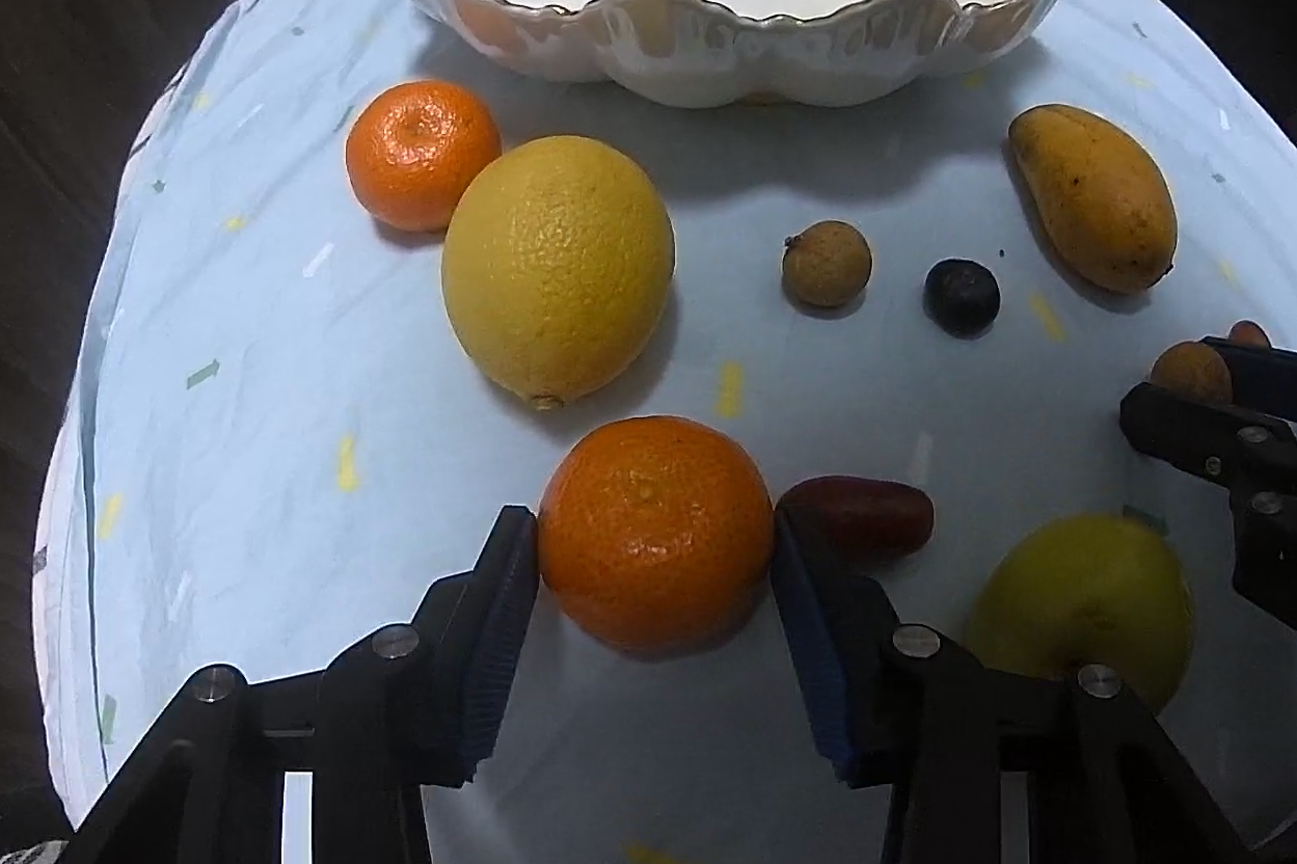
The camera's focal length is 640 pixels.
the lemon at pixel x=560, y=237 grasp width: 5.1 cm
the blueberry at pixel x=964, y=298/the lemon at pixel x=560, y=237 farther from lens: the blueberry
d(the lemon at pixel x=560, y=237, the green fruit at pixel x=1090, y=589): 11.9 cm
